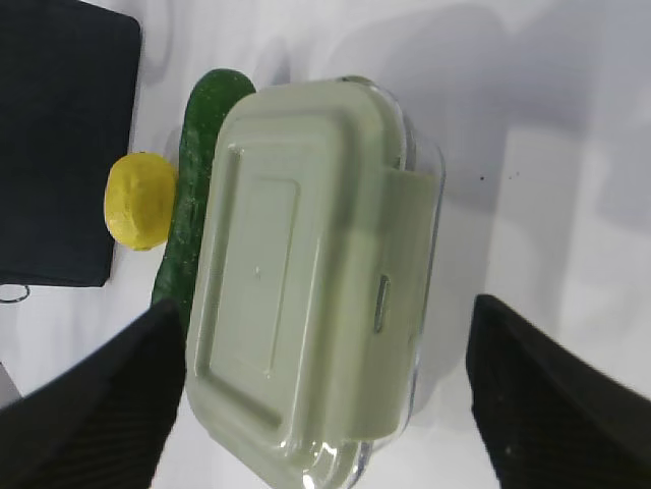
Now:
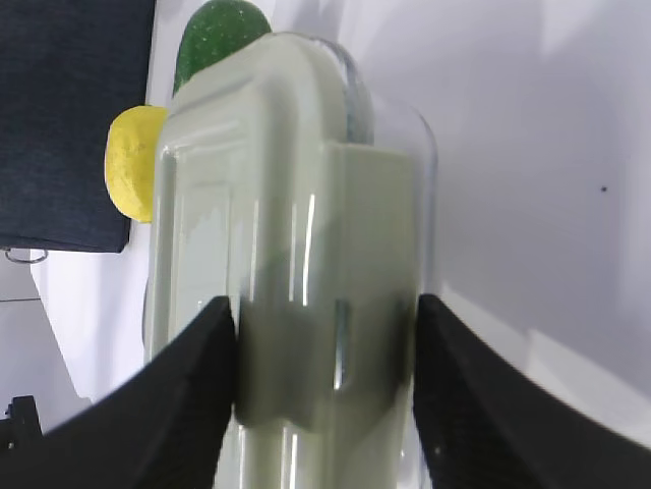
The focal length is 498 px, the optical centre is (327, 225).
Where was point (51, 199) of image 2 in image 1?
[43, 237]
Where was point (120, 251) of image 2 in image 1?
[102, 285]
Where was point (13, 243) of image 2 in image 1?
[4, 280]
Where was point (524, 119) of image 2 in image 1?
[438, 143]
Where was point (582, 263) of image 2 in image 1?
[477, 226]
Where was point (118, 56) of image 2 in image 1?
[106, 114]
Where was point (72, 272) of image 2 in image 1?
[38, 318]
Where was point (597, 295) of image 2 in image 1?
[487, 245]
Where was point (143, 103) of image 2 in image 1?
[126, 153]
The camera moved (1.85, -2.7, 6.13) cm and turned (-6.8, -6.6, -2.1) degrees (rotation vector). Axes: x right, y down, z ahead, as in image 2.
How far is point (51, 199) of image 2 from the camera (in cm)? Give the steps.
In image 1: (43, 237)
Lens distortion: small
Corrected for the turn = (43, 237) rotated by (6.8, 6.6, 2.1) degrees = (114, 170)
Disparity in x = 114 - 51 = 63 px
Pixels from centre = 114 - 327 = -213 px
Depth = (focal length * move right - pixels from centre * move ahead) / disparity = (498 * 1.85 - (-213) * 6.13) / 63 = (921.3 - (-1305.69)) / 63 = 2226.99 / 63 = 35.3 cm
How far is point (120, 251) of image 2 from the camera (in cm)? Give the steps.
In image 1: (102, 285)
Lens distortion: small
Corrected for the turn = (102, 285) rotated by (6.8, 6.6, 2.1) degrees = (168, 217)
Disparity in x = 168 - 120 = 48 px
Pixels from centre = 168 - 327 = -159 px
Depth = (focal length * move right - pixels from centre * move ahead) / disparity = (498 * 1.85 - (-159) * 6.13) / 48 = (921.3 - (-974.67)) / 48 = 1895.97 / 48 = 39.5 cm
